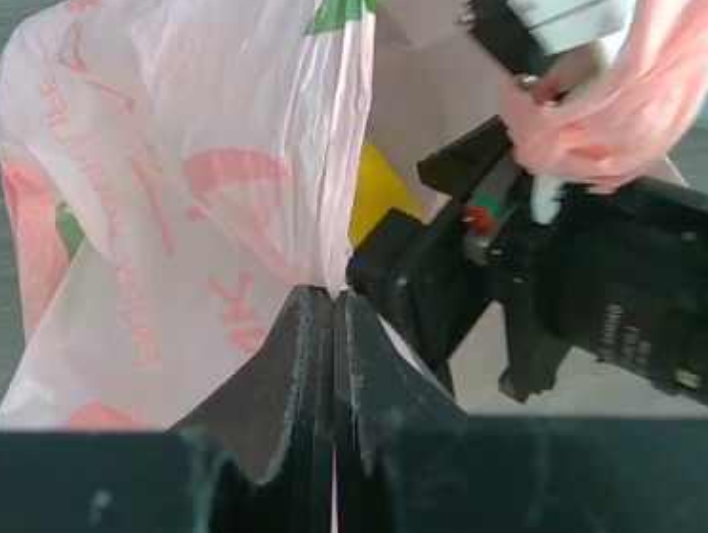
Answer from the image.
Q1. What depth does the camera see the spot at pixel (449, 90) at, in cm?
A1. That's 41.8 cm.

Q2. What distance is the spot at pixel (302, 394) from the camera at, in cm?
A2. It's about 9.3 cm away.

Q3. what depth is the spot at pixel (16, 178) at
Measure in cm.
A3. I'd estimate 29.5 cm.

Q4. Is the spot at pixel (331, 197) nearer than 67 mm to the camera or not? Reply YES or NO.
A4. NO

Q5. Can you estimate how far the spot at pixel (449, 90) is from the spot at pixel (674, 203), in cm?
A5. About 23.2 cm, straight-line.

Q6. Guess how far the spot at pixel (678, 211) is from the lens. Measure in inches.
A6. The camera is 8.0 in from the spot at pixel (678, 211).

